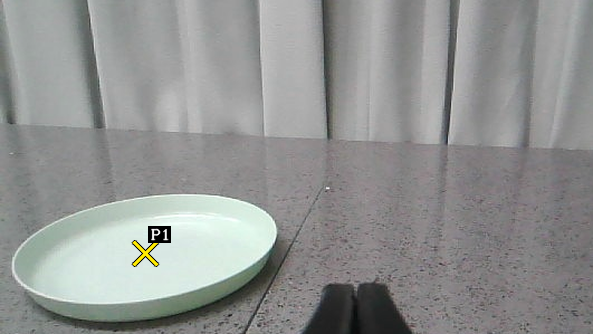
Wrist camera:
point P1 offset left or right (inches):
6.2 to the left
